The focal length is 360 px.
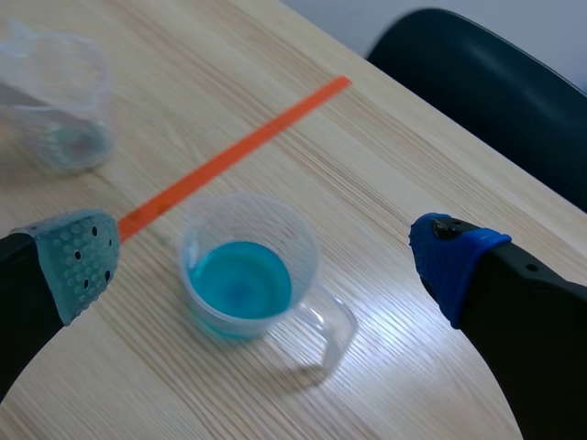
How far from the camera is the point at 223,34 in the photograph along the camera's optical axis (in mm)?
486

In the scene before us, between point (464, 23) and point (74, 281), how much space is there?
0.600m

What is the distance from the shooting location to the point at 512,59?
497 mm

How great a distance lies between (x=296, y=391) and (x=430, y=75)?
1.566 ft

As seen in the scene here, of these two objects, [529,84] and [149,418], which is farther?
[529,84]

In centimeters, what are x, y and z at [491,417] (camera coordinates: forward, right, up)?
(30.2, 16.4, -17.0)

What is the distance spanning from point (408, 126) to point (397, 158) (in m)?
0.065

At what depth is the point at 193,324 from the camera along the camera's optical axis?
0.285 metres

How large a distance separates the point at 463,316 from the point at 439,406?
253 millimetres

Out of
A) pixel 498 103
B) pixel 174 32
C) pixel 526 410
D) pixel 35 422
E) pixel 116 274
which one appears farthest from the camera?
pixel 498 103

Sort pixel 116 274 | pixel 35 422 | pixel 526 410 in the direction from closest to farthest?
pixel 526 410, pixel 35 422, pixel 116 274

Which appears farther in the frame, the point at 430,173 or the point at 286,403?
the point at 430,173

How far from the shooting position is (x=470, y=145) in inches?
19.19

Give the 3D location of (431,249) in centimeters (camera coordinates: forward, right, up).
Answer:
(10.4, 3.8, -0.9)

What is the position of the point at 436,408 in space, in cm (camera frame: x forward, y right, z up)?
(29.6, 11.4, -15.9)

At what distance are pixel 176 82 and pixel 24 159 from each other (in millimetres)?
178

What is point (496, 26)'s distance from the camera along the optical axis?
3.668ft

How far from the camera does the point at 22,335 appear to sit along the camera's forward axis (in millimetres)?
78

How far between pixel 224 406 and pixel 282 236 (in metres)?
0.132

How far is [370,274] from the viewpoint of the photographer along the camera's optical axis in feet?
1.139

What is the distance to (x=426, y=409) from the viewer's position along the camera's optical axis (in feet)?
0.964

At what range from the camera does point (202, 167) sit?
0.366m

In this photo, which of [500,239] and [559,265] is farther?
[559,265]
